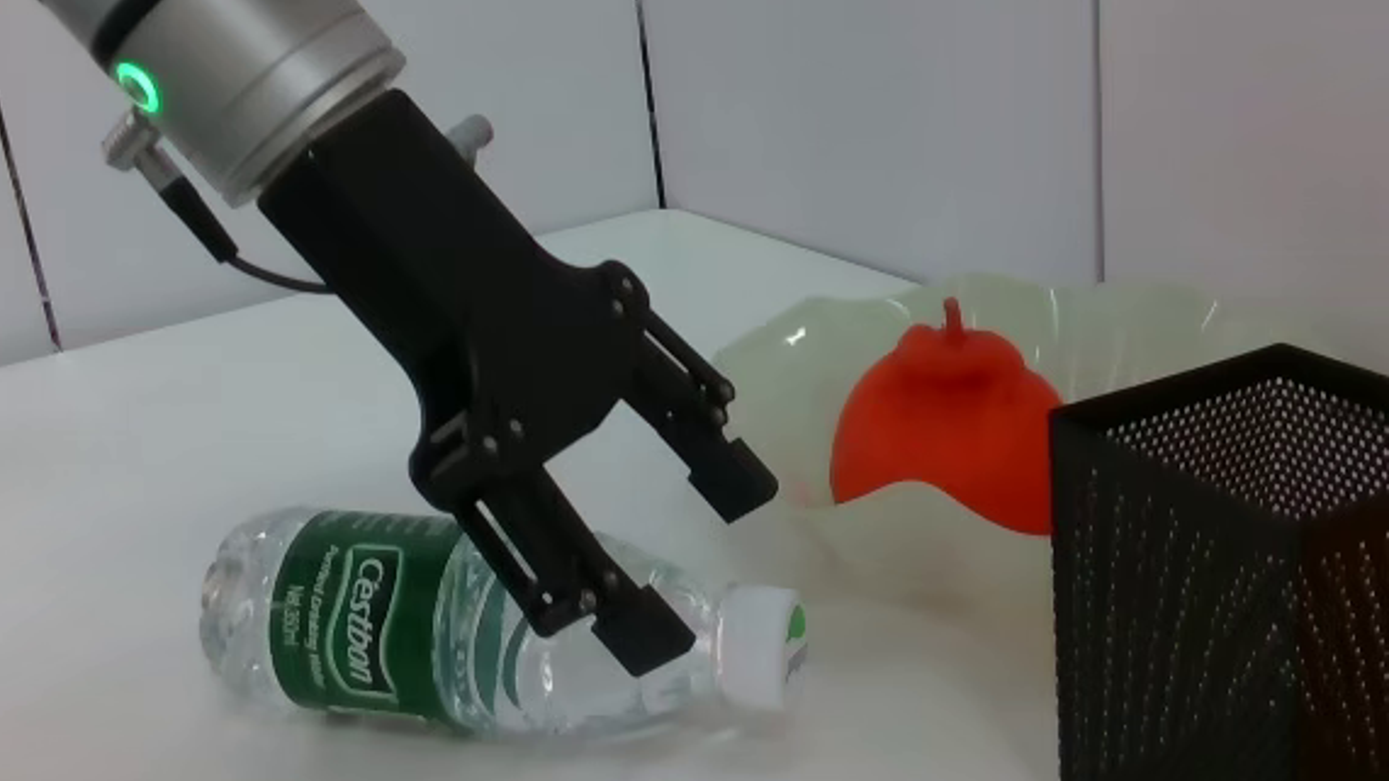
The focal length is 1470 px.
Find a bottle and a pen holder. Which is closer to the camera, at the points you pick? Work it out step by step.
Bottle: at (344, 614), depth ≈ 41.9 cm
Pen holder: at (1207, 670), depth ≈ 30.6 cm
Depths: 30.6 < 41.9
Closer: pen holder
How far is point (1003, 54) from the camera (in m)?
0.690
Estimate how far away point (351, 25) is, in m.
0.324
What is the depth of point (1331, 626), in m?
0.284
